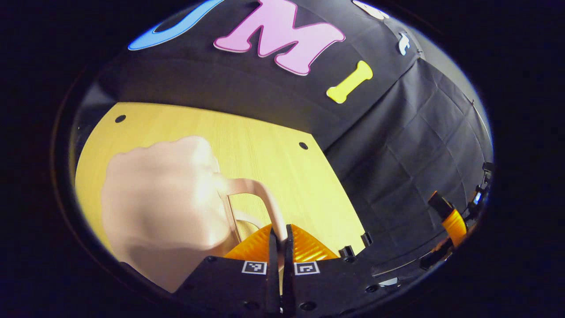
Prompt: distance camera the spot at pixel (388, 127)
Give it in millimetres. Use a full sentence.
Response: The camera is separated from the spot at pixel (388, 127) by 639 mm.

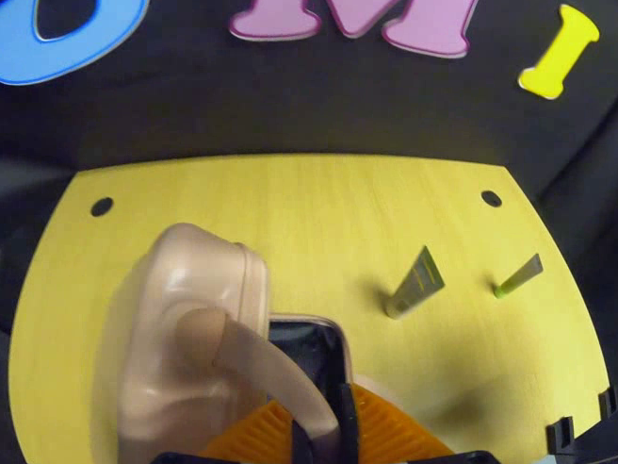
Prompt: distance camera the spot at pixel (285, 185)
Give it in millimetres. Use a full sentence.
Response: The camera is separated from the spot at pixel (285, 185) by 574 mm.

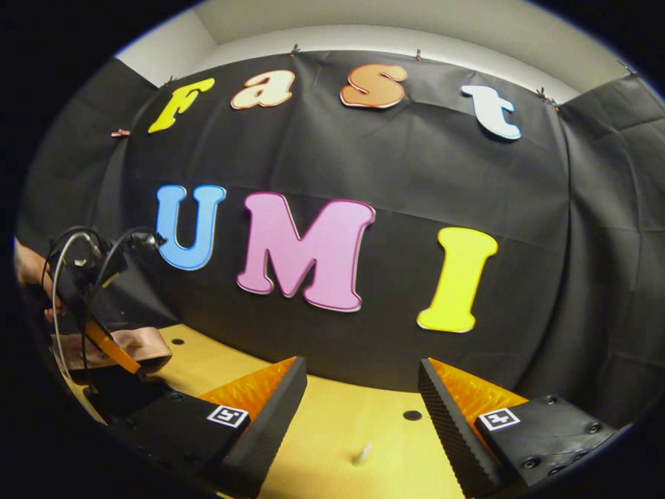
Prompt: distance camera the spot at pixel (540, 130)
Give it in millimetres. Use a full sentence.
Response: The camera is separated from the spot at pixel (540, 130) by 448 mm.

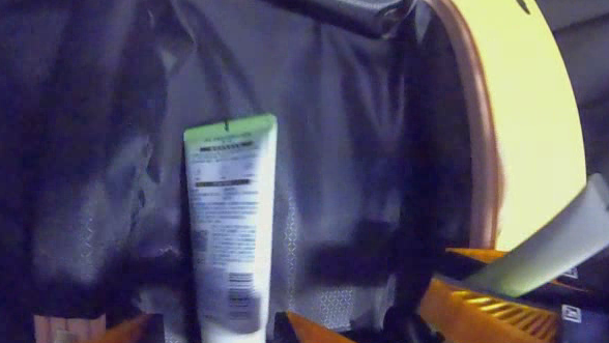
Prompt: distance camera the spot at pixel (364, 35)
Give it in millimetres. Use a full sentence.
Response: The camera is separated from the spot at pixel (364, 35) by 244 mm.

